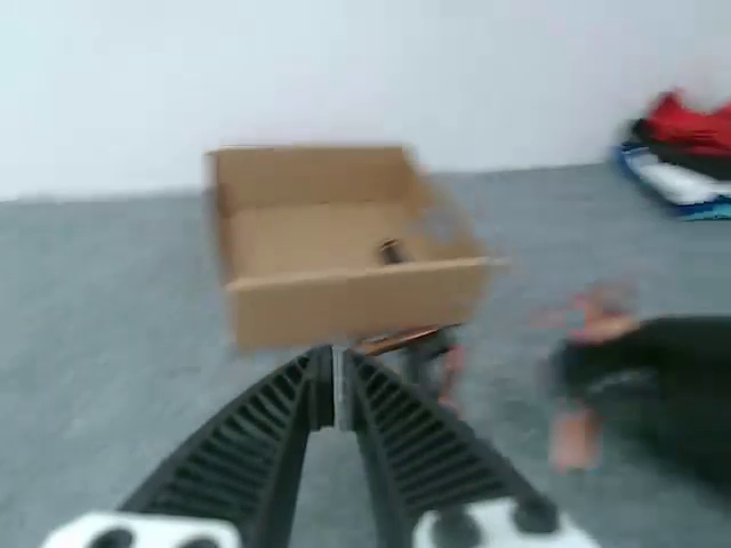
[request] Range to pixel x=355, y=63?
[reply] 50.8 centimetres.
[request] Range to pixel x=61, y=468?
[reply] 29.1 centimetres.
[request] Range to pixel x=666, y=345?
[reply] 16.9 centimetres.
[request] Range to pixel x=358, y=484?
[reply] 30.6 centimetres.
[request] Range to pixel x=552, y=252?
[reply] 51.9 centimetres.
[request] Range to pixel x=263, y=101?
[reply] 49.9 centimetres.
